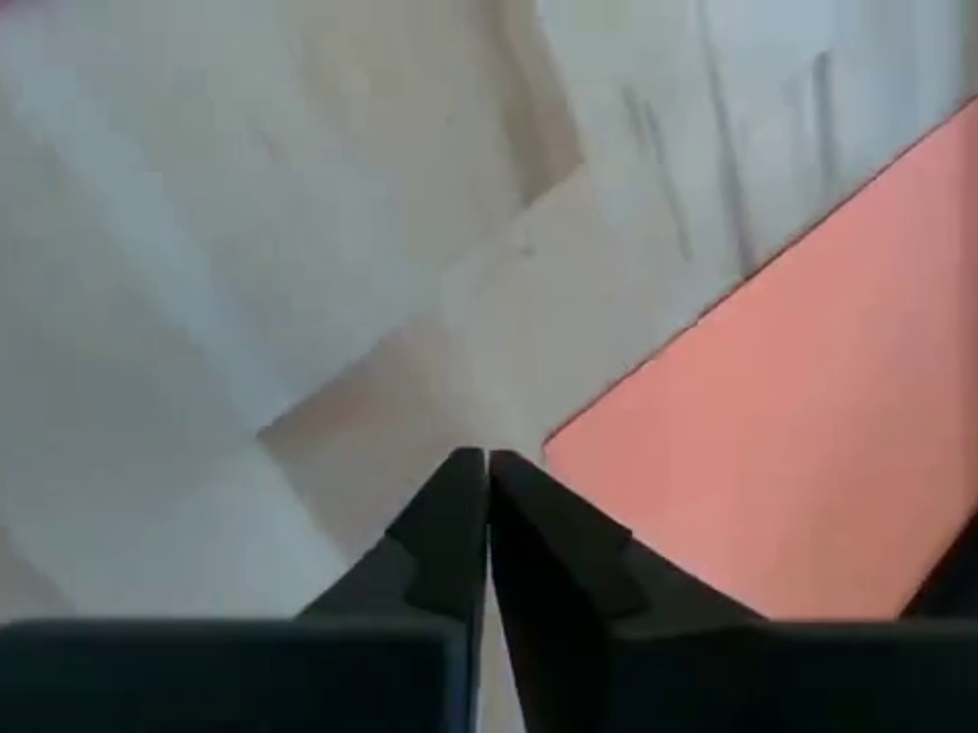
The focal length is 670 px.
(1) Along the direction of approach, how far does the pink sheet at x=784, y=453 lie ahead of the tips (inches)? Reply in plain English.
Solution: Measured along the approach axis, the fingertips are short of the pink sheet at x=784, y=453 by 3.6 inches.
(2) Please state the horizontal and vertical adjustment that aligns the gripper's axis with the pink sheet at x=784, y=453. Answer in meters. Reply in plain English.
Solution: The alignment correction needed for the pink sheet at x=784, y=453 in the gripper's frame is 0.100 meters right and 0.042 meters down.
